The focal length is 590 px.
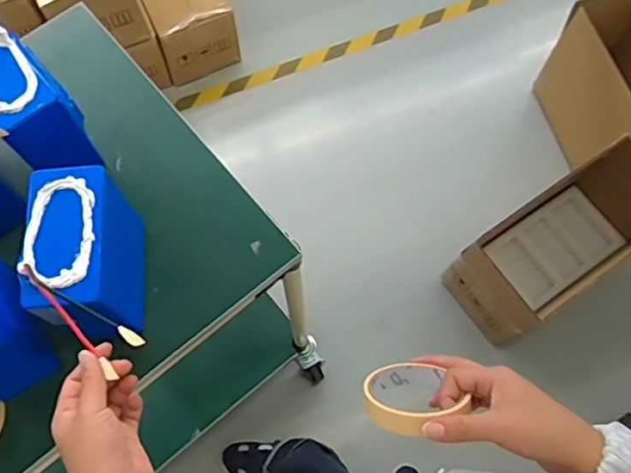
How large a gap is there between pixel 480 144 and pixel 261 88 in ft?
2.05

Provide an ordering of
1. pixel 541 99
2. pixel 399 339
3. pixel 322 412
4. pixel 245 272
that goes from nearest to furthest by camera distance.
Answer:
1. pixel 245 272
2. pixel 322 412
3. pixel 541 99
4. pixel 399 339

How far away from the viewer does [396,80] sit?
1.58 meters

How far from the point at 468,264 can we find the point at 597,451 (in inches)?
31.37

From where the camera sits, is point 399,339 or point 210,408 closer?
point 210,408

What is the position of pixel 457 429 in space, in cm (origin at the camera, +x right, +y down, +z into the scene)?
(10.6, 14.4, 44.1)

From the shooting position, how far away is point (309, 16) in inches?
74.57

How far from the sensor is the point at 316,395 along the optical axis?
1.32 meters

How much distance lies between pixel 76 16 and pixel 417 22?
3.664 ft

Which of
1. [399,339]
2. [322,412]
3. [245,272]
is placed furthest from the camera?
[399,339]

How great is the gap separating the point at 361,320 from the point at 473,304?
0.50 metres

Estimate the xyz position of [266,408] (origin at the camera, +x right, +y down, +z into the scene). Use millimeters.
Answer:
(-109, 380, 1296)

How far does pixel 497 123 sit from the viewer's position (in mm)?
1609

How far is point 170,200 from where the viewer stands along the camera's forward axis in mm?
714

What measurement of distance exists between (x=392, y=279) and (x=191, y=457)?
78.8 cm

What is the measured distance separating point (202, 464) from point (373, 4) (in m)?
1.49

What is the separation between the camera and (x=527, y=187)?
164.9cm

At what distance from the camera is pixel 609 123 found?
1361 mm

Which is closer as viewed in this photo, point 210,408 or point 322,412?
point 210,408

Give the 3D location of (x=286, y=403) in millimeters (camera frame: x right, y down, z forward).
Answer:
(-66, 374, 1310)

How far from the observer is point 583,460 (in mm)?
425

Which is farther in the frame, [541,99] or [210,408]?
[541,99]

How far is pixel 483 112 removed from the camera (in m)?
1.60
